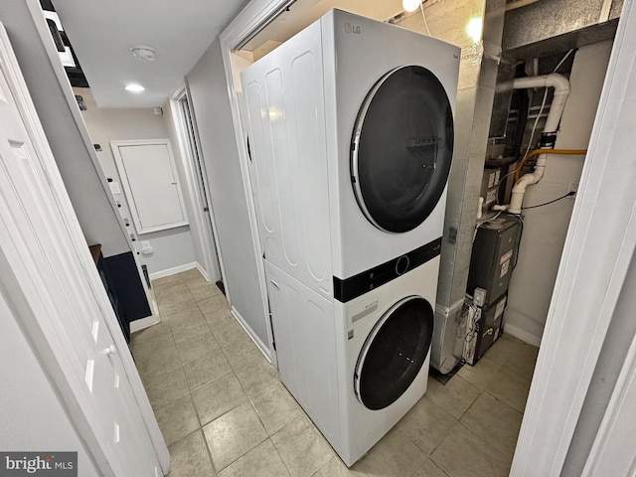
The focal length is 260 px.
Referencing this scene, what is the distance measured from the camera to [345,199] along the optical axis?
0.87 metres

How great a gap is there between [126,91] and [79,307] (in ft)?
7.41

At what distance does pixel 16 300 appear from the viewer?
51 centimetres

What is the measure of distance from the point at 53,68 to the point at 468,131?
2068 mm

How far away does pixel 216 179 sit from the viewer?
2141mm

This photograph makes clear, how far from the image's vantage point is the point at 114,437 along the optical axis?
784mm

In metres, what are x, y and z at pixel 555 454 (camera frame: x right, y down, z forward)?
(0.51, 0.46, 0.56)

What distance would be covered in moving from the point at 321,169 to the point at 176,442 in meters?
1.76

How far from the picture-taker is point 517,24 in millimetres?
1380

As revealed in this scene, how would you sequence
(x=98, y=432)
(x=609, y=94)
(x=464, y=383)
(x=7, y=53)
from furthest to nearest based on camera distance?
(x=464, y=383) > (x=7, y=53) > (x=98, y=432) > (x=609, y=94)

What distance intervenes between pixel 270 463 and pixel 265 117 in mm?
1710

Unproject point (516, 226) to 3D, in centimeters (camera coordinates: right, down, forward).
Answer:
(133, -8, 174)

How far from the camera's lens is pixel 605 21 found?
1144mm

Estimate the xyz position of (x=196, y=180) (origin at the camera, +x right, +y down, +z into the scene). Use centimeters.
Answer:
(-132, -63, 281)

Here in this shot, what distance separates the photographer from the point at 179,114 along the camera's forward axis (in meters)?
2.59

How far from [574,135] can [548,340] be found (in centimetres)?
173

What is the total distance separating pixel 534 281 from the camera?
1915mm

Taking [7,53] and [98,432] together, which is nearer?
[98,432]

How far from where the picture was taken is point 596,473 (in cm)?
49

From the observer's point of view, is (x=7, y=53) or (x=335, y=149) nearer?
(x=335, y=149)

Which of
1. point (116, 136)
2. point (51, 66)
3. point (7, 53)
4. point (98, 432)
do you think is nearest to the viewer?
point (98, 432)

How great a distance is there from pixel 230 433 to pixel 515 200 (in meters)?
2.37

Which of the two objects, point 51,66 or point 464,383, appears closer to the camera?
point 51,66
